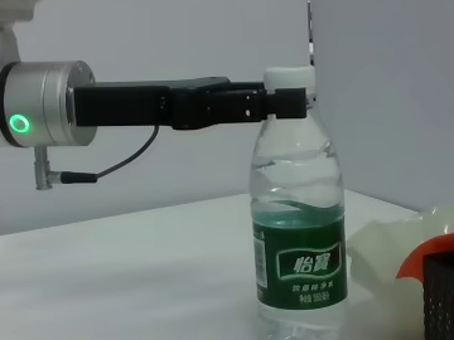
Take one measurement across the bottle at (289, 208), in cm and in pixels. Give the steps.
True span: about 5.7 cm
Endpoints: (251, 211), (343, 205)
Span in pixels = sqrt((343 - 251)^2 + (211 - 205)^2) = 92 px
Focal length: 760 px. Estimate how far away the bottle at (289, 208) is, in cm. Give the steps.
Distance = focal length * true span / span in pixels = 760 * 5.7 / 92 = 47.1 cm
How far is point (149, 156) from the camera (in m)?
0.91
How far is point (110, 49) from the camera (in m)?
0.86
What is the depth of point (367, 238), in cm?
54.9
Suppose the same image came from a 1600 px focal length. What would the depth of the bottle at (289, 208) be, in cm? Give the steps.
Distance = focal length * true span / span in pixels = 1600 * 5.7 / 92 = 99.1 cm
